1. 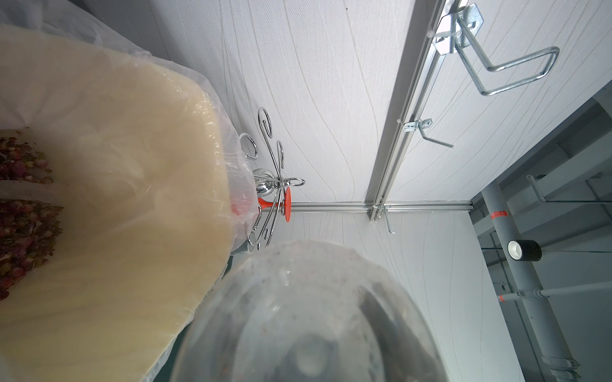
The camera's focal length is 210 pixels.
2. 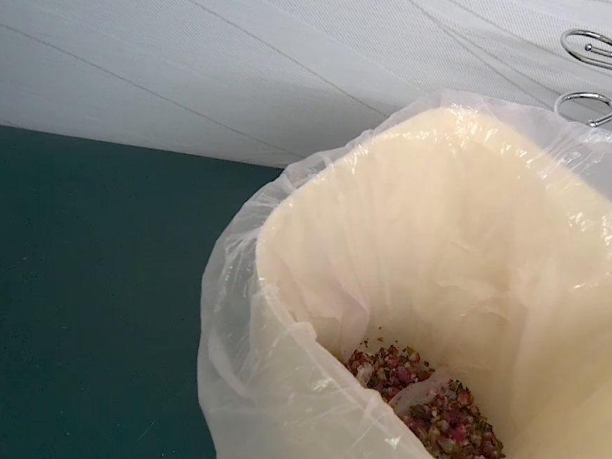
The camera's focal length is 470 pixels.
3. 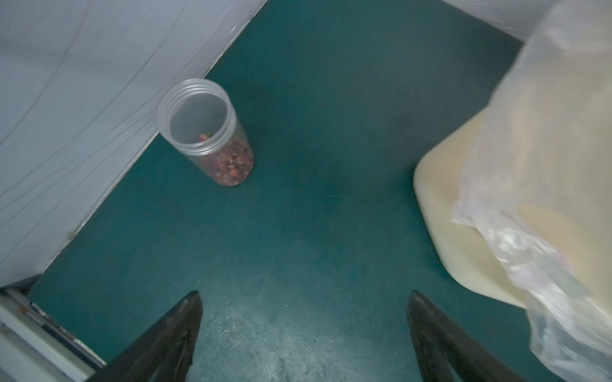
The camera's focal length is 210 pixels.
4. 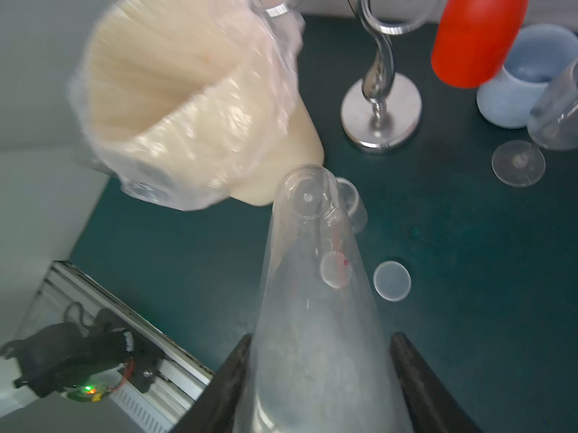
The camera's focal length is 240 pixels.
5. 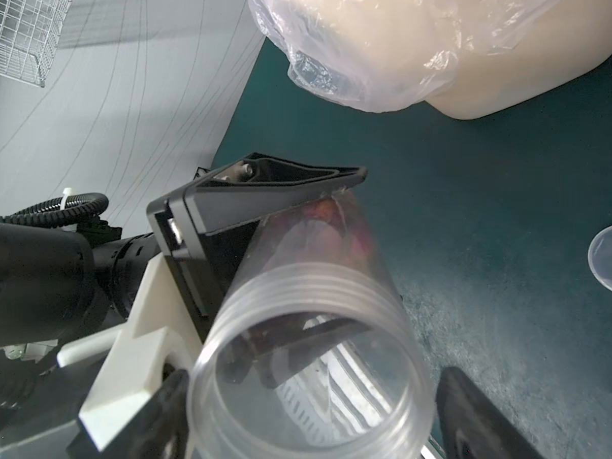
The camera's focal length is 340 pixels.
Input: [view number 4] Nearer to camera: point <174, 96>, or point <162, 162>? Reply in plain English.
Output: Between point <174, 96> and point <162, 162>, the lens is nearest to point <162, 162>.
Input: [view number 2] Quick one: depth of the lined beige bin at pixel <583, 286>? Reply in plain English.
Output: The camera depth at the lined beige bin at pixel <583, 286> is 26.5 cm.
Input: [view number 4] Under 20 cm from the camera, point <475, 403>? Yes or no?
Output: No.
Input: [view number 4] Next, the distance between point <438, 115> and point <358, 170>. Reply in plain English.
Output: The segment joining point <438, 115> and point <358, 170> has a length of 16.4 cm.
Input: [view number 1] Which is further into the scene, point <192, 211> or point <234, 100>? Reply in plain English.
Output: Ranking point <192, 211> and point <234, 100> by depth, the farther comes out as point <234, 100>.
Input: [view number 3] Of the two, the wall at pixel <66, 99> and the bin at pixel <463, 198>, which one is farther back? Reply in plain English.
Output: Seen from the camera, of the wall at pixel <66, 99> and the bin at pixel <463, 198> the further one is the wall.
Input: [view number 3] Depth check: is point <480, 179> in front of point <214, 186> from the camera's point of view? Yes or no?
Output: Yes.
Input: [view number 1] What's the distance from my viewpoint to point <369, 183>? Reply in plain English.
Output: The distance between the camera and point <369, 183> comes out to 79.2 cm.
